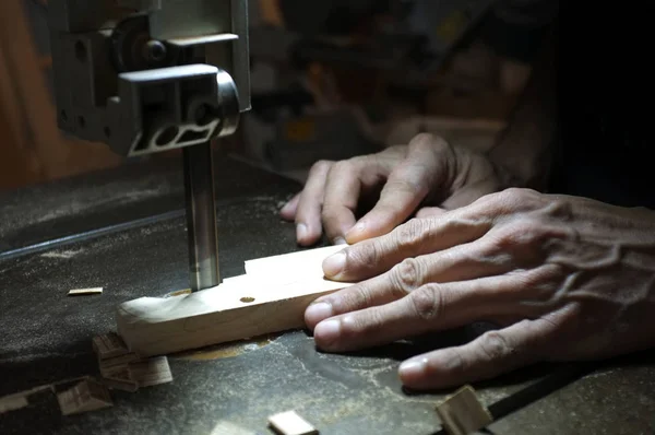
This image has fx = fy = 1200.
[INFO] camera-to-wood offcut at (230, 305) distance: 0.536 m
